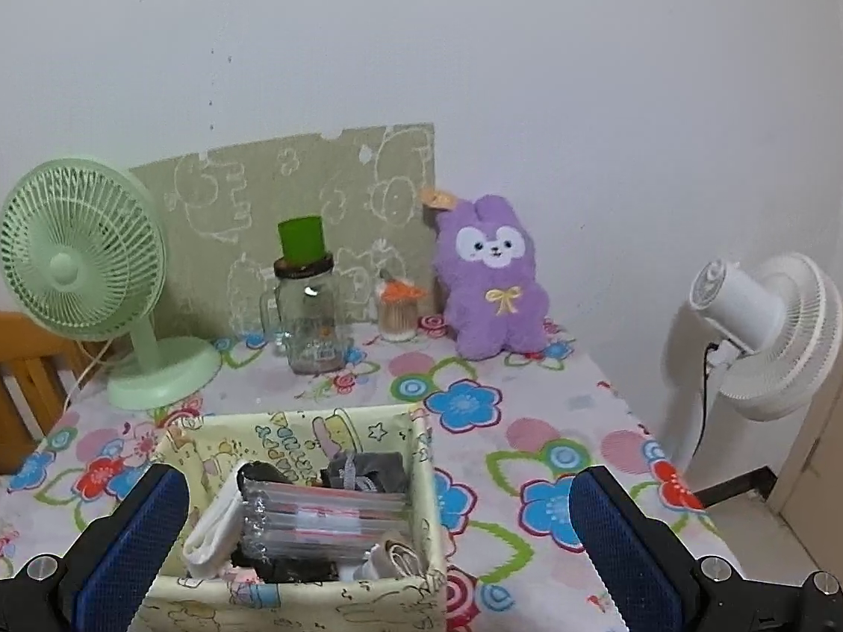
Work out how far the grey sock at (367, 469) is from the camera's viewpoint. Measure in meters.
0.296 m

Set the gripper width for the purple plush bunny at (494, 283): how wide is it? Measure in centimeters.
12.9 cm

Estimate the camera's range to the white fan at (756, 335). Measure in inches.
21.0 in

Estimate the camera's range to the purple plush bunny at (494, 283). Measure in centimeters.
54.5 cm

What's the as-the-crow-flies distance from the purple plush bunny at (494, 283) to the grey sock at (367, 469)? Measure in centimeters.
32.8 cm

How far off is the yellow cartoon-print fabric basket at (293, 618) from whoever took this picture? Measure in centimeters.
21.1 cm

